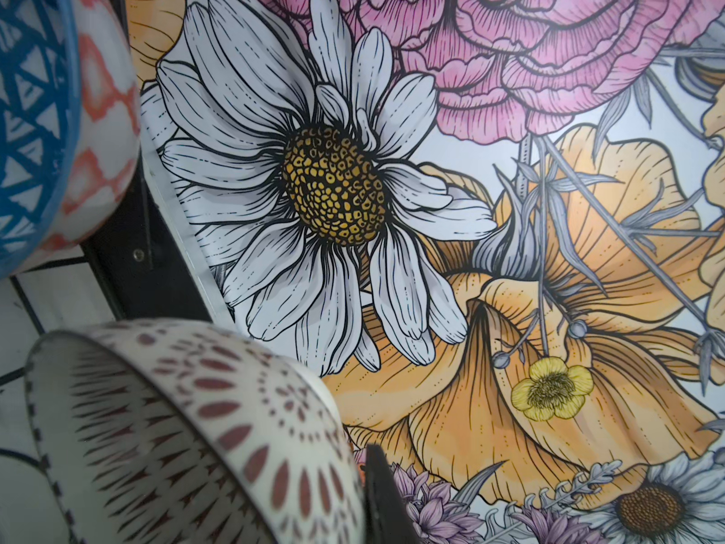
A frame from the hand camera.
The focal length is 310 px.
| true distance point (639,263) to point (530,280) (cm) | 7.9 |
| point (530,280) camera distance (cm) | 25.9 |
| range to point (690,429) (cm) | 26.5 |
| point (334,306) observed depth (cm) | 28.3 |
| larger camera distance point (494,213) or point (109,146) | point (494,213) |
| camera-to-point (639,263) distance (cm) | 24.8 |
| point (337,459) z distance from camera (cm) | 6.5 |
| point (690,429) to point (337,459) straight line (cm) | 35.8 |
